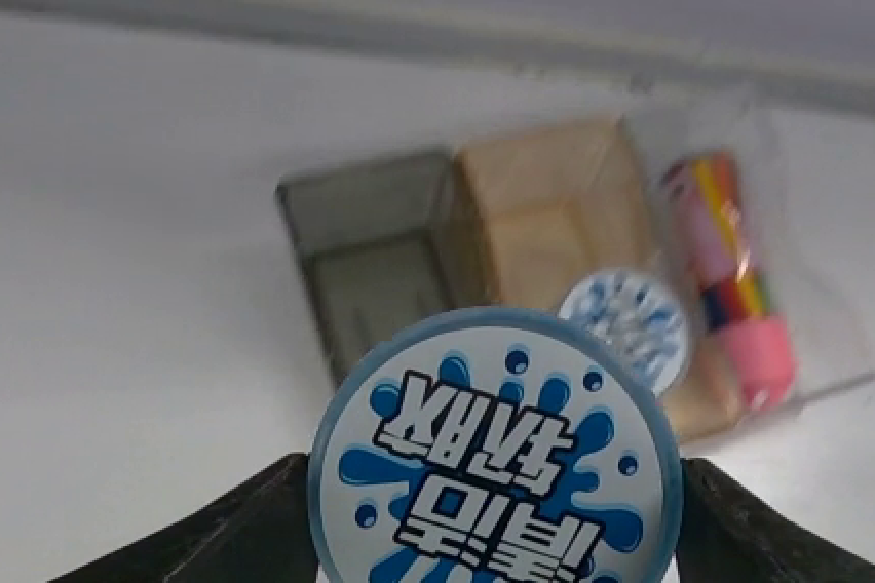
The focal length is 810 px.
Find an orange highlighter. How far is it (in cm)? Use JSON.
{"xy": [744, 321], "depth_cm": 39.2}
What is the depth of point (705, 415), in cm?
35.5
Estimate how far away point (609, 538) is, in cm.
12.6
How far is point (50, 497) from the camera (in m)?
0.35
